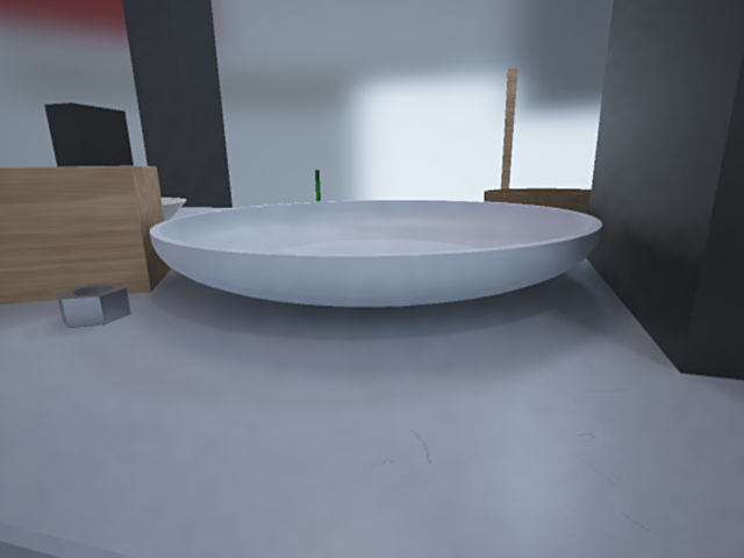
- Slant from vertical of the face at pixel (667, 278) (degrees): 0 degrees
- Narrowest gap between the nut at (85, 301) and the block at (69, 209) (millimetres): 26 mm
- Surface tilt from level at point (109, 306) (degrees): 90 degrees
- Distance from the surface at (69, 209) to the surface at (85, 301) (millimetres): 66 mm
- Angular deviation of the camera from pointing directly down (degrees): 75 degrees
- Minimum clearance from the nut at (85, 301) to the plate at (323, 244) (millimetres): 21 mm
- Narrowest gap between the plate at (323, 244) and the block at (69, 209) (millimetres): 4 mm
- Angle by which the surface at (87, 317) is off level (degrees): 90 degrees
